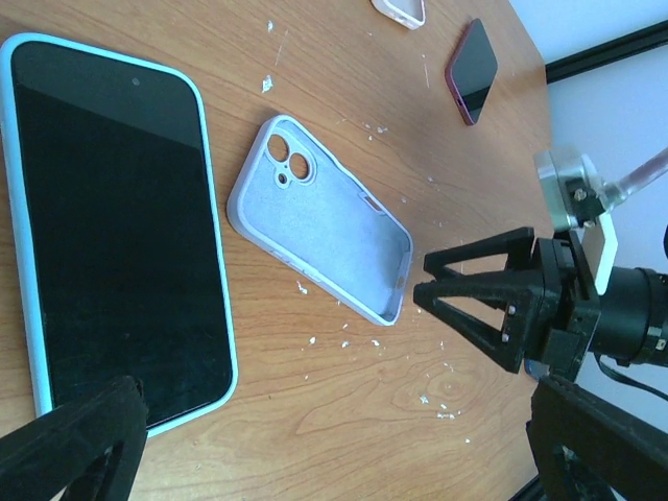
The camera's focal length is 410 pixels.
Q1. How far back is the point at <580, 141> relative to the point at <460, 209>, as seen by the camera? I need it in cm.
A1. 35.1 cm

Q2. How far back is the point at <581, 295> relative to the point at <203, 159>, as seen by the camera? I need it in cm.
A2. 3.6 cm

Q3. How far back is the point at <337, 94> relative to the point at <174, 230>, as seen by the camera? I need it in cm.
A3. 11.4 cm

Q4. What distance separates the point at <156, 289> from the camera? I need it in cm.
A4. 16.3 cm

